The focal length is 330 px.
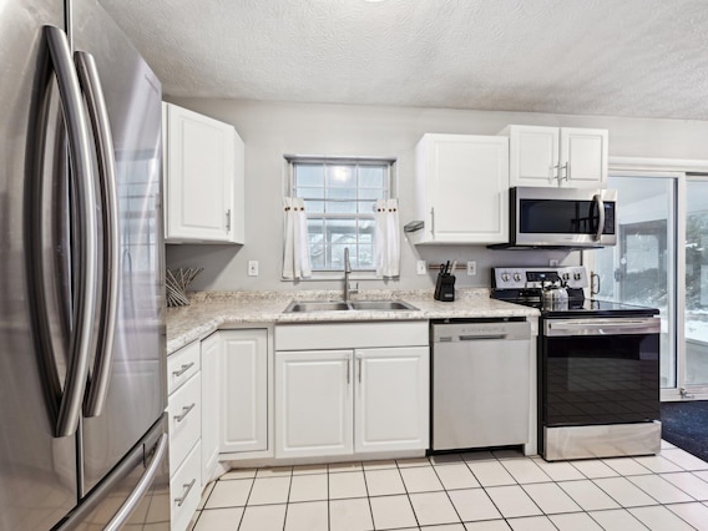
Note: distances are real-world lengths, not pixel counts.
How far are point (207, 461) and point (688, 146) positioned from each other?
4288 millimetres

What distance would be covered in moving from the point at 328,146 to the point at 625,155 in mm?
2491

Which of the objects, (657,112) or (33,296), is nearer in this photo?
(33,296)

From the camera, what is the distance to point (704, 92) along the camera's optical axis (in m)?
2.40

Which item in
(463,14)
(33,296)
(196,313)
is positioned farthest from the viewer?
(196,313)

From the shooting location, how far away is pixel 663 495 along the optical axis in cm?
171

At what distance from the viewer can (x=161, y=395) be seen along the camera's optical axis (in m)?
1.02

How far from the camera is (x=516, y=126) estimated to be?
2.29 m

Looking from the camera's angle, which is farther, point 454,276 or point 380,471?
point 454,276

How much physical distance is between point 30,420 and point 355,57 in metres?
2.14

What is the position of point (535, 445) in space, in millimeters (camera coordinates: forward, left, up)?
(2036, -1109, -1100)

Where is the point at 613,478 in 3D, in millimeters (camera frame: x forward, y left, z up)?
(1852, -1444, -1180)

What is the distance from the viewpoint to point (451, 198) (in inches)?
91.6

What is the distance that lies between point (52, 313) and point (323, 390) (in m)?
1.48

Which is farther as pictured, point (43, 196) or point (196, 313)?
point (196, 313)

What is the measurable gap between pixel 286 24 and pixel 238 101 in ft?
3.06

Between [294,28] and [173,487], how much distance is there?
2.17m

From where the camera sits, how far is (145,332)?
0.89 metres

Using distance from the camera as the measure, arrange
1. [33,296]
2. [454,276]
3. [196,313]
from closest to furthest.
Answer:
[33,296] < [196,313] < [454,276]

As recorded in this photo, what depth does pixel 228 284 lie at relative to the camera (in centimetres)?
250

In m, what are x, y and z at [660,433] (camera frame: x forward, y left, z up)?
(2.05, -1.88, -1.03)

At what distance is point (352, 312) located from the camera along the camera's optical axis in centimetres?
195

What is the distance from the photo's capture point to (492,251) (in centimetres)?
267
